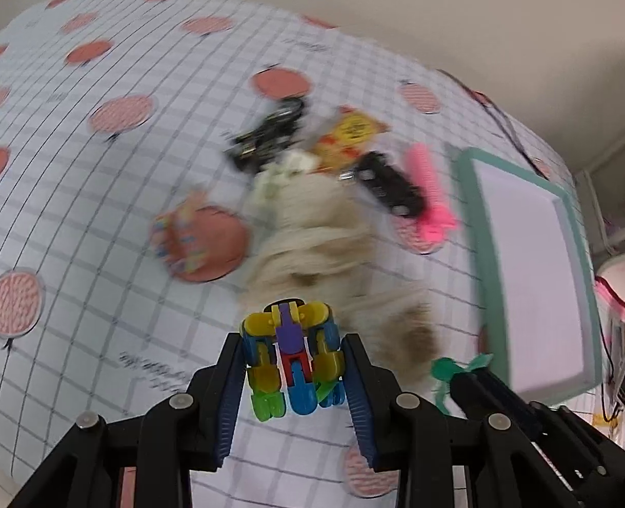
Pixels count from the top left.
Prompt: distance from pixel x=291, y=284 to pixel x=295, y=374?
A) 1.1 inches
B) 4.6 inches
C) 2.2 inches
Response: B) 4.6 inches

Prompt: Determine whether pixel x=291, y=284 or pixel x=320, y=316 is closer to the camera.
A) pixel x=291, y=284
B) pixel x=320, y=316
Response: B) pixel x=320, y=316

Prompt: Is pixel x=125, y=266 or pixel x=544, y=223 the nearer one?
A) pixel x=125, y=266
B) pixel x=544, y=223
Response: A) pixel x=125, y=266

Prompt: Need depth of pixel x=467, y=257 from the camera.
A) 12.0 inches
B) 39.2 inches
C) 21.6 inches
Response: A) 12.0 inches

Prompt: Using depth, how far is pixel x=467, y=257 from pixel x=125, y=266?
A) 18.6 inches
B) 8.6 inches
C) 12.6 inches
D) 27.4 inches
Response: C) 12.6 inches

Prompt: hey which is further back, pixel x=295, y=374 or pixel x=228, y=172
A) pixel x=295, y=374
B) pixel x=228, y=172
Response: B) pixel x=228, y=172

Prompt: Distance from pixel x=228, y=172 to pixel x=320, y=316?
A) 7.9 inches
B) 13.3 inches
Response: A) 7.9 inches

